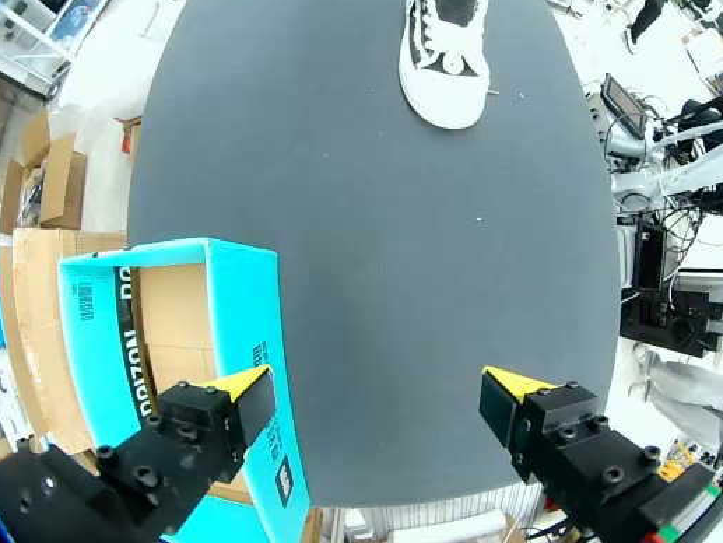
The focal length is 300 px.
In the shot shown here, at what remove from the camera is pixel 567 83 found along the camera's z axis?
29.9 cm

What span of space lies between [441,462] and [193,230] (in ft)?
1.44

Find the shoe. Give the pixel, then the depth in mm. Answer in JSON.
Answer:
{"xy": [445, 52], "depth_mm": 240}

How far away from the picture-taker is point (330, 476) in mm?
327

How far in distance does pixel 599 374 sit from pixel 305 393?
1.343 feet

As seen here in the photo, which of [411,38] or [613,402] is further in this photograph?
[613,402]

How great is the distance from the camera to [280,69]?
319 mm

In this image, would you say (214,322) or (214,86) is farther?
(214,86)

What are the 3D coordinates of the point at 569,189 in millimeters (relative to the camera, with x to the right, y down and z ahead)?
(269, -107, 304)

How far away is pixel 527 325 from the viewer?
31.1 cm

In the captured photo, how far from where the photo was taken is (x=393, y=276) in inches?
12.50

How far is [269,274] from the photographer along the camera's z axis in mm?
292

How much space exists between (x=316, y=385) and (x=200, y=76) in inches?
18.31

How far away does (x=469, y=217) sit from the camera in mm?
312

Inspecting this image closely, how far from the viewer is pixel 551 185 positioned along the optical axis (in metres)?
0.31

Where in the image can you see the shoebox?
(98,308)

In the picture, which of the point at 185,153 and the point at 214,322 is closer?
the point at 214,322

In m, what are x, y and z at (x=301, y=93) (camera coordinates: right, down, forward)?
(-0.079, -0.223, 0.318)

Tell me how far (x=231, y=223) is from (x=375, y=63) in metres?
0.27
